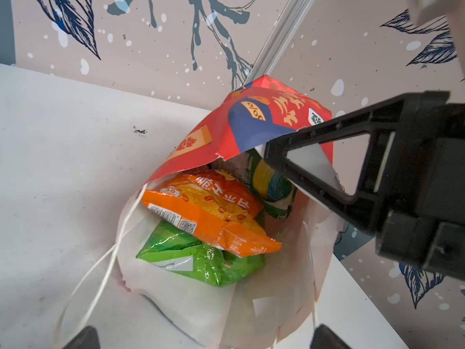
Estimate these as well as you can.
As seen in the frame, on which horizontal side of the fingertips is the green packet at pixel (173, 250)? left
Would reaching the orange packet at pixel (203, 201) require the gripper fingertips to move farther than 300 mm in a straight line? no
